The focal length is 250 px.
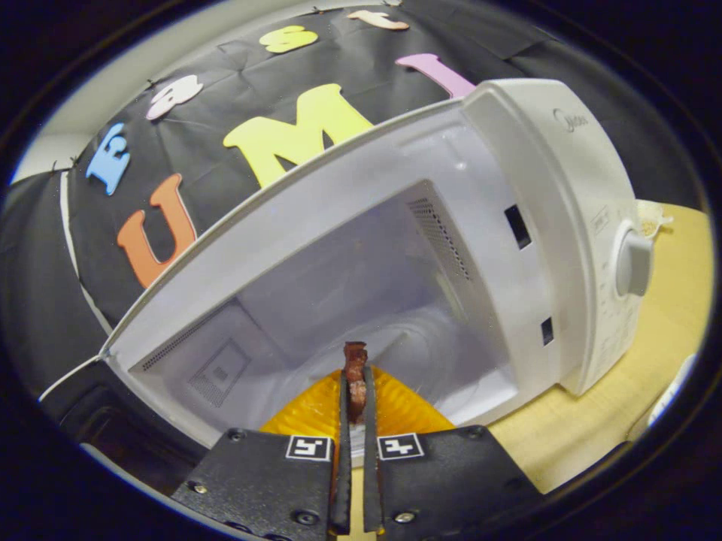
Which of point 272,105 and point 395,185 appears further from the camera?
point 272,105

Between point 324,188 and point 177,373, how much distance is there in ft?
0.793

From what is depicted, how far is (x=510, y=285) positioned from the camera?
0.360 ft

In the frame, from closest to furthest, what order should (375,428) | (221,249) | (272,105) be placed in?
1. (375,428)
2. (221,249)
3. (272,105)

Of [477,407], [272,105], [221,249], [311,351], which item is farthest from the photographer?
[272,105]

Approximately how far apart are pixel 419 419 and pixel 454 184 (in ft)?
0.371

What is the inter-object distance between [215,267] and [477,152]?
5.22 inches

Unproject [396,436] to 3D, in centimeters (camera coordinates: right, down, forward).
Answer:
(1.3, 6.5, 6.4)

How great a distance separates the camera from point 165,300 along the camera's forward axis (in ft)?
0.332

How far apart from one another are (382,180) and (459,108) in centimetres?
5.8

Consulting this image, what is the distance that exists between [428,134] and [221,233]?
0.101 metres

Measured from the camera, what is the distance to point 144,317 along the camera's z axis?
104 millimetres

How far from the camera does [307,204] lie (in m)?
0.091

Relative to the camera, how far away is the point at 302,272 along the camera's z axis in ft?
1.253

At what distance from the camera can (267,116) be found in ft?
1.542

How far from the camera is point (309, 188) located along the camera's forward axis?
8.9 centimetres

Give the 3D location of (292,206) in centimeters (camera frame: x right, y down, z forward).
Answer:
(-2.7, -2.9, 9.1)

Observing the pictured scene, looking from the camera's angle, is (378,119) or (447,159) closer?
(447,159)

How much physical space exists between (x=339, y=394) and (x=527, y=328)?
0.389 ft

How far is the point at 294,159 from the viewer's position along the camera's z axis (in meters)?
0.486

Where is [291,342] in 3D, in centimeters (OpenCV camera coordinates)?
(-11.8, 13.9, 38.3)

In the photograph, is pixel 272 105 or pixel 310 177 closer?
pixel 310 177

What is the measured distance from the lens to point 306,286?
0.385 metres
